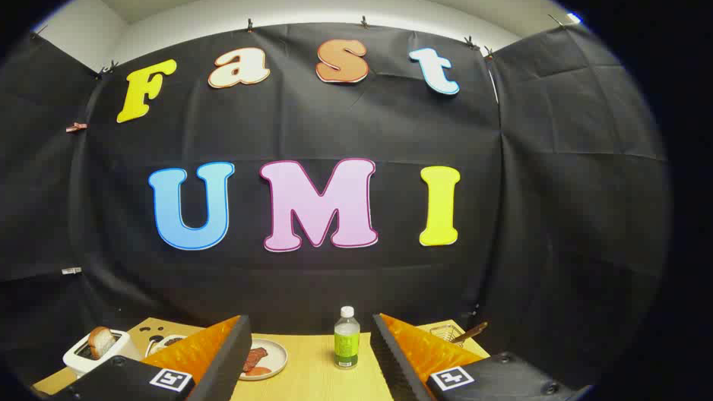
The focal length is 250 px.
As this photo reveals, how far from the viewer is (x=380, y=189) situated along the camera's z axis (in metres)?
0.773

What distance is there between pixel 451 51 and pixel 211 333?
128.4cm

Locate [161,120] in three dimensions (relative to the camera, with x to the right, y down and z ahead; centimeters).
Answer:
(-69.6, -36.7, 66.9)

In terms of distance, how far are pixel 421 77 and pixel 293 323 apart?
44.26 inches

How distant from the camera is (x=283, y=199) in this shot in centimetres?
72.3

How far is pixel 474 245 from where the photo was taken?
83.5 centimetres

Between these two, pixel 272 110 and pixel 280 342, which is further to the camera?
pixel 272 110

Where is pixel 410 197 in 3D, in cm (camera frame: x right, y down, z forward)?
(17.6, -1.2, 79.0)

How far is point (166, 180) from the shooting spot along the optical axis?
666mm

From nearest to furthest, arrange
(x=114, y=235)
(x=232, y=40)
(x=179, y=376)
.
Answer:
1. (x=179, y=376)
2. (x=114, y=235)
3. (x=232, y=40)

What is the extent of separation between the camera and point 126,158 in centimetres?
63.7

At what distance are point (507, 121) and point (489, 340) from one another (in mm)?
1042

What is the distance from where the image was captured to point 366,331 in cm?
74.4

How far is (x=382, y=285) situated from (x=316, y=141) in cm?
56.7

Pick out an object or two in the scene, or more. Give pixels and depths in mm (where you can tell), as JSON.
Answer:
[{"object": "brown handle", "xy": [469, 333]}, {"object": "light wooden table", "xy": [317, 398], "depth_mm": 373}, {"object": "small bottle", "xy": [347, 339], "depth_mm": 471}]

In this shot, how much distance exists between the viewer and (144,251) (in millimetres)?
643

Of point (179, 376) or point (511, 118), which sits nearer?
point (179, 376)

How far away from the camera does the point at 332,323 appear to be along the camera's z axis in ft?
2.394
